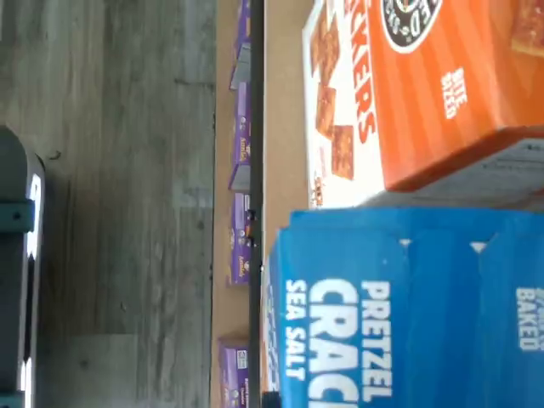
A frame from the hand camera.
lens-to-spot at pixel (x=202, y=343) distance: 101.1cm.
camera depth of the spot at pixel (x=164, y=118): 107.4cm.
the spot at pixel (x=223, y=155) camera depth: 101.4cm.
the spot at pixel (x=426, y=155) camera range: 17.3cm.
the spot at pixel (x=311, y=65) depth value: 32.4cm.
